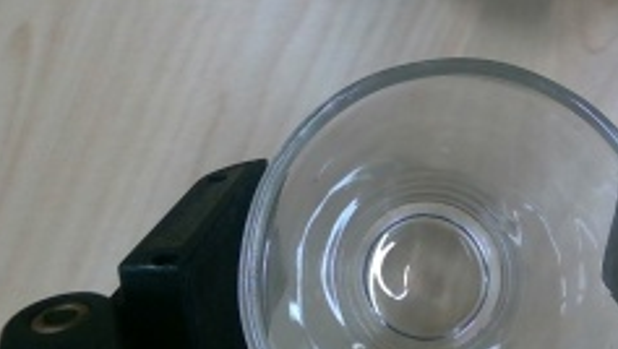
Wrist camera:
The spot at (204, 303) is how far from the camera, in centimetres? 7.8 centimetres.
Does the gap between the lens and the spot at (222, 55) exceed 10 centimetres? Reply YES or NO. YES.
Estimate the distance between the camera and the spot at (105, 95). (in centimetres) 24.2 centimetres.
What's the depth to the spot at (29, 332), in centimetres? 7.1 centimetres.
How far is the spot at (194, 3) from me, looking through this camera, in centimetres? 24.2 centimetres.
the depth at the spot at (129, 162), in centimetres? 23.3 centimetres.
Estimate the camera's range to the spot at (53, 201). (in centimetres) 23.7 centimetres.
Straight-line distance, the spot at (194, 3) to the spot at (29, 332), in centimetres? 19.2 centimetres.
